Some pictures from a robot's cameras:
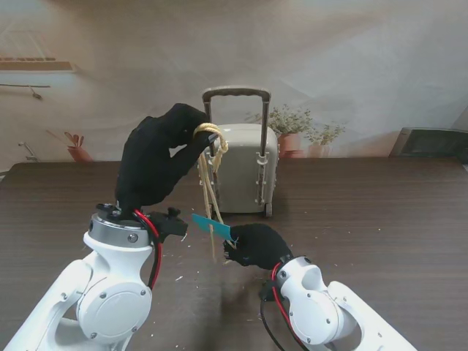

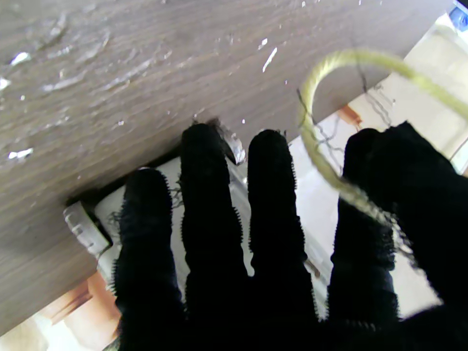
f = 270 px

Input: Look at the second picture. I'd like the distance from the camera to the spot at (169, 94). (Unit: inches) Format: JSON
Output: {"value_in": 9.5}
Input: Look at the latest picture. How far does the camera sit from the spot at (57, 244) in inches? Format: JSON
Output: {"value_in": 12.5}
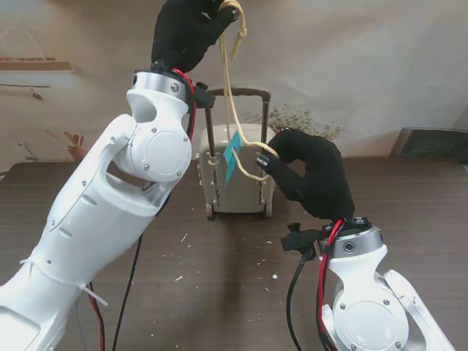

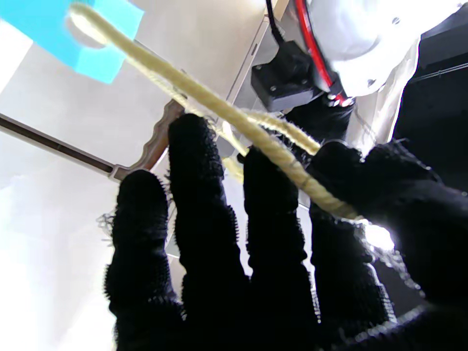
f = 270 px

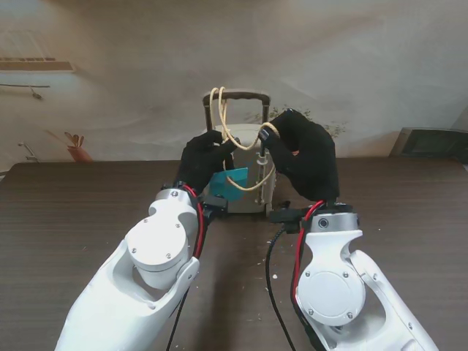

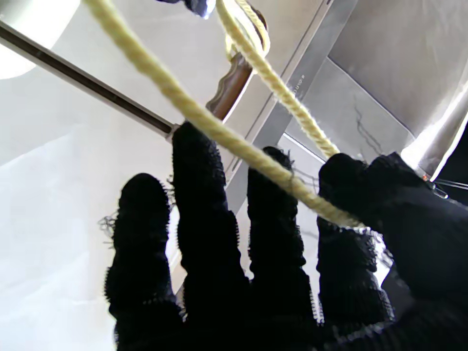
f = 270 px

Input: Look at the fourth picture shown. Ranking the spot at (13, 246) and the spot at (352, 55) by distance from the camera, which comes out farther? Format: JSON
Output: {"value": "spot at (13, 246)"}
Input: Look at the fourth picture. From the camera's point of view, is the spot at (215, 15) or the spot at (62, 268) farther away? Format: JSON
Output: {"value": "spot at (215, 15)"}
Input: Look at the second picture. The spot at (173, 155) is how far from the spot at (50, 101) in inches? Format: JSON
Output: {"value_in": 6.5}
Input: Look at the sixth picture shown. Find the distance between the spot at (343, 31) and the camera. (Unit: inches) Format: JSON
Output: {"value_in": 19.1}
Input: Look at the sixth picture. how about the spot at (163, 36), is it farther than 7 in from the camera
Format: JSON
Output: {"value": true}
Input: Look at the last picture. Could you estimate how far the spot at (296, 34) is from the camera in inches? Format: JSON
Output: {"value_in": 18.0}
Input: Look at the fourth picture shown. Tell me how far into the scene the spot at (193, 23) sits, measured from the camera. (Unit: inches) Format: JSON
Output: {"value_in": 19.7}
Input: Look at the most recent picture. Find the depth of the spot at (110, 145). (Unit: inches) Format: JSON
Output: {"value_in": 16.4}
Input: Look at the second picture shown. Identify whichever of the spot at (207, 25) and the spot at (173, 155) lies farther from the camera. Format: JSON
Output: {"value": "spot at (173, 155)"}
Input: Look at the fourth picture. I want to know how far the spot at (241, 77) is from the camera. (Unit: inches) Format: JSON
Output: {"value_in": 21.6}
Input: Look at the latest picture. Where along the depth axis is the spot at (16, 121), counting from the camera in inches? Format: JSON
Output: {"value_in": 14.9}
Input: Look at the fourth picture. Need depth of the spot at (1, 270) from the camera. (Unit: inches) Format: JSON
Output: {"value_in": 15.8}
